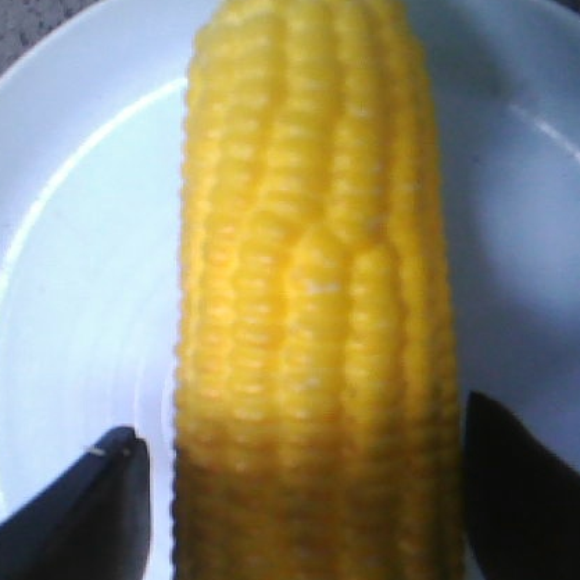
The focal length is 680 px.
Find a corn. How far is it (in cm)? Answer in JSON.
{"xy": [318, 522], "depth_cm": 9.6}
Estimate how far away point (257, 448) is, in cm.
9.8
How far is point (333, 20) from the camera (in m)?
0.104
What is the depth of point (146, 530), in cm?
11.3
